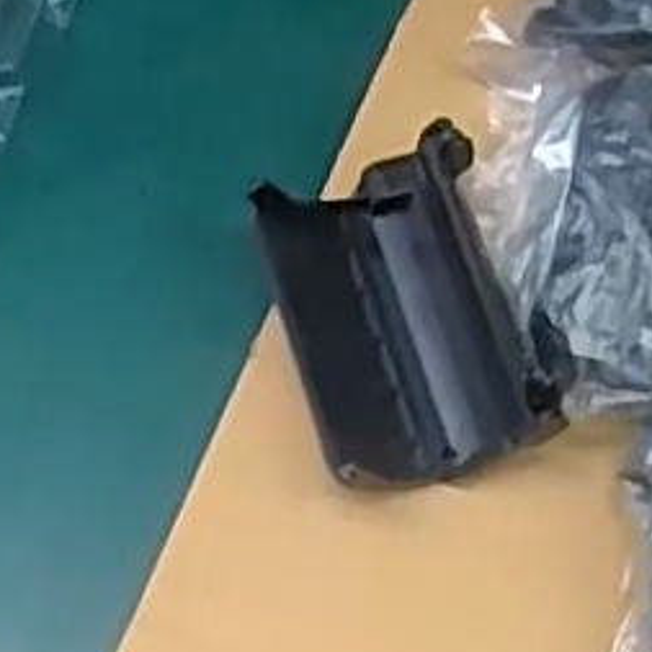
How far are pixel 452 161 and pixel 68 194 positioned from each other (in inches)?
3.61

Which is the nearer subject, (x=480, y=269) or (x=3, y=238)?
(x=480, y=269)

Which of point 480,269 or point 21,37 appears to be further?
point 21,37

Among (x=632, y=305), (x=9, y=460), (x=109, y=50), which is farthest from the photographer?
(x=109, y=50)

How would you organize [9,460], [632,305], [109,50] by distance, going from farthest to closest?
[109,50] > [9,460] > [632,305]

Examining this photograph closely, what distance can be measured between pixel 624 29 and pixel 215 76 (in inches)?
3.83

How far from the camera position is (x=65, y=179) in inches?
13.97

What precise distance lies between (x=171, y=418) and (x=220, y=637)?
54 millimetres

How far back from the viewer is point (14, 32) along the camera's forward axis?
14.11 inches

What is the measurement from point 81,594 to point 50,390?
0.153ft

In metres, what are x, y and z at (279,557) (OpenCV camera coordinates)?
(-0.009, 0.046, 0.301)

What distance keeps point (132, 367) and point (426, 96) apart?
0.089 meters

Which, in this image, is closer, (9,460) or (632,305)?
(632,305)

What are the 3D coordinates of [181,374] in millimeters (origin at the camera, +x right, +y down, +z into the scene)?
(-31, 11, 335)

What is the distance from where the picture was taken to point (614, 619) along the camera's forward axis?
291 millimetres

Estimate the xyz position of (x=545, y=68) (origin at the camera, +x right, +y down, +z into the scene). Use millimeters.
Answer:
(48, -56, 338)

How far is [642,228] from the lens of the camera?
30.0cm

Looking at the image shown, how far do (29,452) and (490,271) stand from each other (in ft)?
0.344

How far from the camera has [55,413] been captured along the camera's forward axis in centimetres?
33.2

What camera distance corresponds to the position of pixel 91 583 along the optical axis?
313mm

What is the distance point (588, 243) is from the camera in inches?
11.75

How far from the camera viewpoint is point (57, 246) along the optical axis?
348 millimetres

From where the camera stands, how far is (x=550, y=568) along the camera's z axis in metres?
0.297
